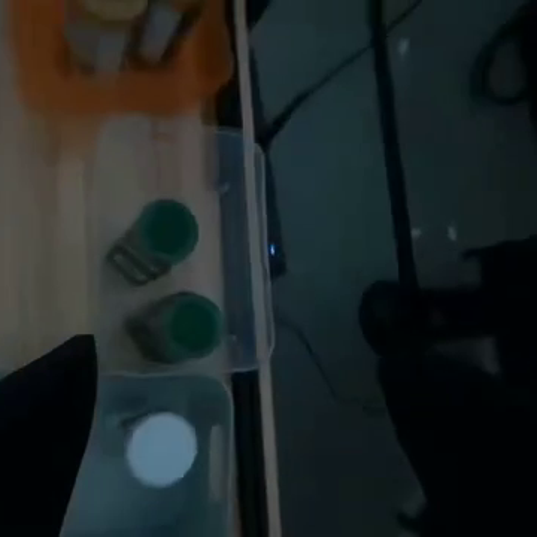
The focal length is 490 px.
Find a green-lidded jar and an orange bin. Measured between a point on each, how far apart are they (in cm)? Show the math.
Green-lidded jar: at (157, 243), depth ~ 33.2 cm
Orange bin: at (160, 90), depth ~ 45.6 cm
Offset across the image ~ 15.2 cm
Depth offset = 45.6 - 33.2 = 12.4 cm
Straight-line distance = sqrt(offset across the image**2 + depth offset**2) = sqrt(15.2**2 + 12.4**2) = 19.6 cm
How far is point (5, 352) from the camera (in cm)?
38.8
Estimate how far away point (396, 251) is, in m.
1.608
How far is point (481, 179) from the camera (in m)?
1.802
